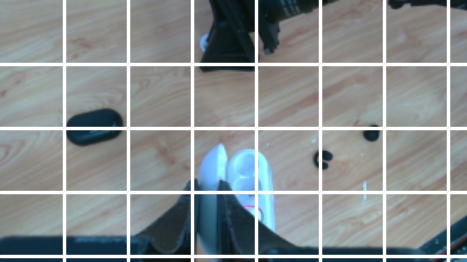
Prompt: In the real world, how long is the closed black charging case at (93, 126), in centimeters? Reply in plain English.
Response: Looks like 6.7 cm.

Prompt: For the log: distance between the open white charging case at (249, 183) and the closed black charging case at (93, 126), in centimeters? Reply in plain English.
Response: Approximately 23.9 cm.

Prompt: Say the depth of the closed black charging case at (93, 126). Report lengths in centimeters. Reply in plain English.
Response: Maybe 32.4 cm.

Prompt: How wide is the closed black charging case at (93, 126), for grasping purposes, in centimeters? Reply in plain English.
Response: 3.9 cm wide.

